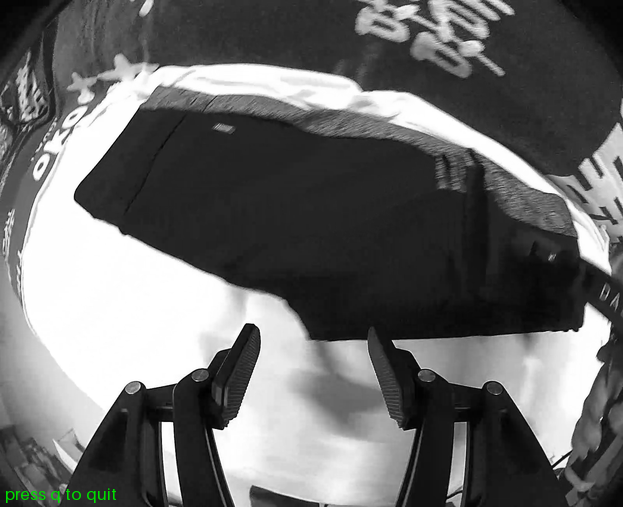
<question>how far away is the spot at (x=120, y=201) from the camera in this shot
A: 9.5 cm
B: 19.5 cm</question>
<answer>B</answer>
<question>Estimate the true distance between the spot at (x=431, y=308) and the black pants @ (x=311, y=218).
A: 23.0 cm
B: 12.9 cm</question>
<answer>B</answer>
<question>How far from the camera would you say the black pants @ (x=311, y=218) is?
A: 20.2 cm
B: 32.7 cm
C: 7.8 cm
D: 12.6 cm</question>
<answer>A</answer>
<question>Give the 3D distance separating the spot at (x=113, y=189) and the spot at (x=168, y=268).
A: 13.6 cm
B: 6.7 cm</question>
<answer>A</answer>
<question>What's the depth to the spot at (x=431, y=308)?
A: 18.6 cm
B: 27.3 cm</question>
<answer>A</answer>
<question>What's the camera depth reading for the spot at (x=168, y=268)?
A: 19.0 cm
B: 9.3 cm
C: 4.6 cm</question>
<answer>A</answer>
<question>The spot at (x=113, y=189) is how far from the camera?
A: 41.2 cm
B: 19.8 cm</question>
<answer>B</answer>
